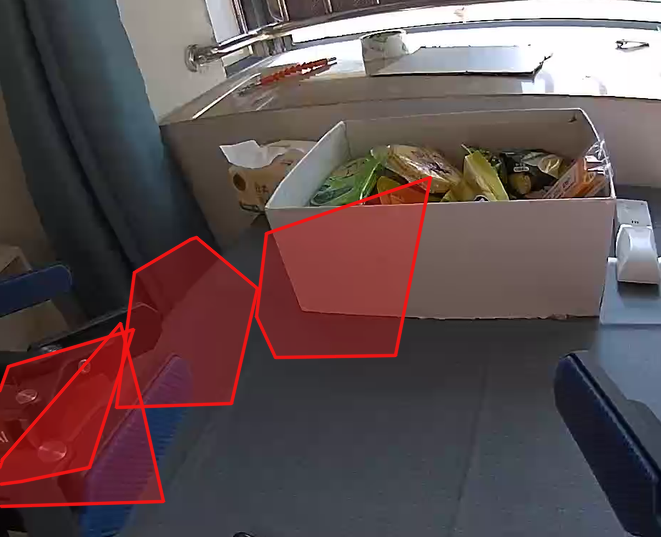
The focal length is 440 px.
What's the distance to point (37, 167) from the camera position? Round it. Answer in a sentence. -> I'd say 75 centimetres.
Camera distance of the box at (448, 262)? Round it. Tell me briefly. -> Roughly 35 centimetres from the viewpoint.
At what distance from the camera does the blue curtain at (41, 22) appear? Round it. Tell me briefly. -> Somewhere near 54 centimetres.
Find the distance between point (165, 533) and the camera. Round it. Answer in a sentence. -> Its depth is about 27 centimetres.
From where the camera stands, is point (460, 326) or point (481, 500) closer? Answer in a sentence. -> Point (481, 500) is the nearer one.
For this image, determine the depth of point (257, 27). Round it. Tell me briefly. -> 106 centimetres from the camera.
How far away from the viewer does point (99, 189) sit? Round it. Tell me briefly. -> Estimated at 72 centimetres.
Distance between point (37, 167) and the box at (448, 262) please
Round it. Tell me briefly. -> Straight line: 84 centimetres.
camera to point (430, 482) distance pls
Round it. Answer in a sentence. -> It's 27 centimetres away.
